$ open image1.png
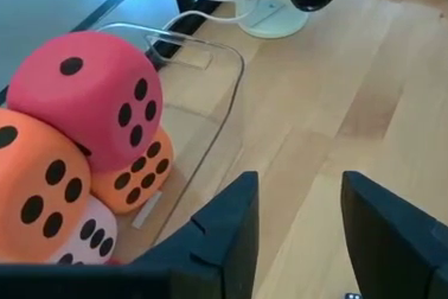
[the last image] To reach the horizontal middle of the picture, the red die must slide right.
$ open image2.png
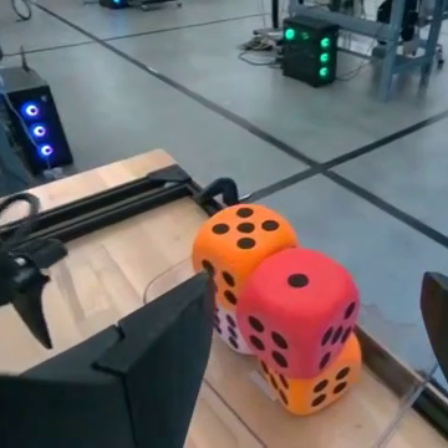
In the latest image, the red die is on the right.
